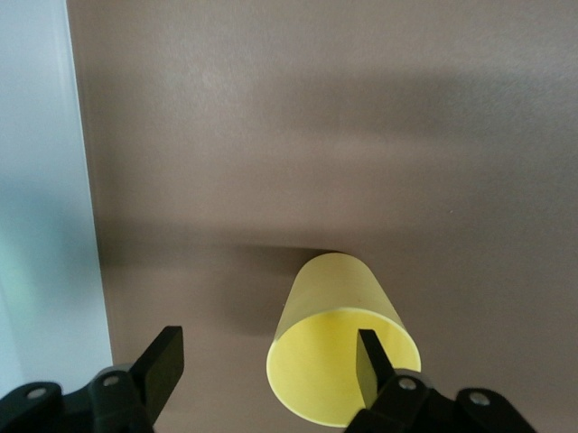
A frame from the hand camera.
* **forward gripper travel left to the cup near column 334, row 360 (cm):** 6
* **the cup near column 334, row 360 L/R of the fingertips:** right
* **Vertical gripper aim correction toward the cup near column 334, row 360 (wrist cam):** down
